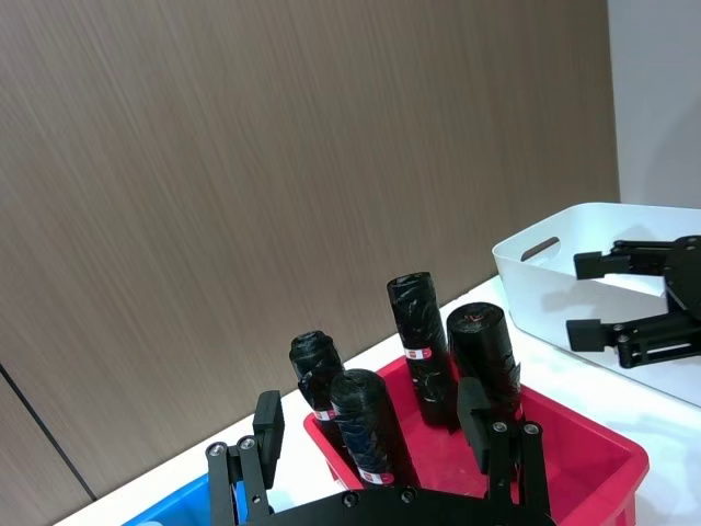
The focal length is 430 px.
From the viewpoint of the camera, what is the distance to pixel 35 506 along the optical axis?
0.48m

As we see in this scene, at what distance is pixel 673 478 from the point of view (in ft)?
1.13

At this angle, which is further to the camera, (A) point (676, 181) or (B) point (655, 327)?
(A) point (676, 181)

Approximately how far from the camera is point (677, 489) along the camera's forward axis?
33.8cm

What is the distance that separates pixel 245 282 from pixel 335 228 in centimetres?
14.0

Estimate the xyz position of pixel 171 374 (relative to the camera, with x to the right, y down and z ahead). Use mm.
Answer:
(-222, 145, 528)

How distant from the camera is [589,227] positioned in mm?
618

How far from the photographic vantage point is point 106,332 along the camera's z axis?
1.598 ft

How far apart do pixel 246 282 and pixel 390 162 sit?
258 mm

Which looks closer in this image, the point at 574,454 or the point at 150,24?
the point at 574,454

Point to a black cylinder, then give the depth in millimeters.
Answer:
(369, 433), 296 millimeters

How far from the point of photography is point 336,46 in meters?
0.55

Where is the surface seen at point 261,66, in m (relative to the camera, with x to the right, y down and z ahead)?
(-0.108, -0.225, 0.509)

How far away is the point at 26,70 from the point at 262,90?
231mm

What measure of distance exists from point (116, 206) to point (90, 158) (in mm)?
55

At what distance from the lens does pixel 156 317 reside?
508mm

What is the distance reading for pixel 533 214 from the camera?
761mm

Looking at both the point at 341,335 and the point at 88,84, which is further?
the point at 341,335
